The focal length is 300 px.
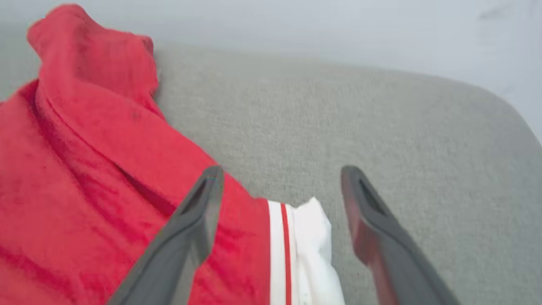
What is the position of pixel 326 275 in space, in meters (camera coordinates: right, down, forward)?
(0.035, 0.078, 0.186)

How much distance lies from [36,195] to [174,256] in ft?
0.665

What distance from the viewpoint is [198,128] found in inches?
11.08

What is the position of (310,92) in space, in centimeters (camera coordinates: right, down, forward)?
(4.5, -6.7, 33.3)

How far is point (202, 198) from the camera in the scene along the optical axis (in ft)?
0.297

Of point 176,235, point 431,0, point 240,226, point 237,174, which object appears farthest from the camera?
point 431,0

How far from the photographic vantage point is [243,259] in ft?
0.638

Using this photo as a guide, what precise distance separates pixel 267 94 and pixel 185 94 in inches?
3.37

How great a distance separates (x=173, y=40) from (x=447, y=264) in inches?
22.56

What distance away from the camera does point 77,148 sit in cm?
23.2

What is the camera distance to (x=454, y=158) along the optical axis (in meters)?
0.289

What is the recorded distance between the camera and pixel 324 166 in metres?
0.266

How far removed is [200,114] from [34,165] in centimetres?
13.7

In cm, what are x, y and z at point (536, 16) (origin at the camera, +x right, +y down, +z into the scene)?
(43.1, -22.1, 45.8)

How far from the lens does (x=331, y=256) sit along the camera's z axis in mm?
202

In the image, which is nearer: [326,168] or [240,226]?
[240,226]

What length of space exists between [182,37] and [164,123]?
0.391 metres

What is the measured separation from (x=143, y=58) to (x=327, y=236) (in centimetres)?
25.5

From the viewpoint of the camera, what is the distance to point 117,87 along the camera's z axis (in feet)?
0.921

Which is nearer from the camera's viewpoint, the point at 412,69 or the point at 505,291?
the point at 505,291

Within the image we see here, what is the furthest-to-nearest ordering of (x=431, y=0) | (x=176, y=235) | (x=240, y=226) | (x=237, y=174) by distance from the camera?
(x=431, y=0)
(x=237, y=174)
(x=240, y=226)
(x=176, y=235)

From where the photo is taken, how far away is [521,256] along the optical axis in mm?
229

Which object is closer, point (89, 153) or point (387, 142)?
point (89, 153)
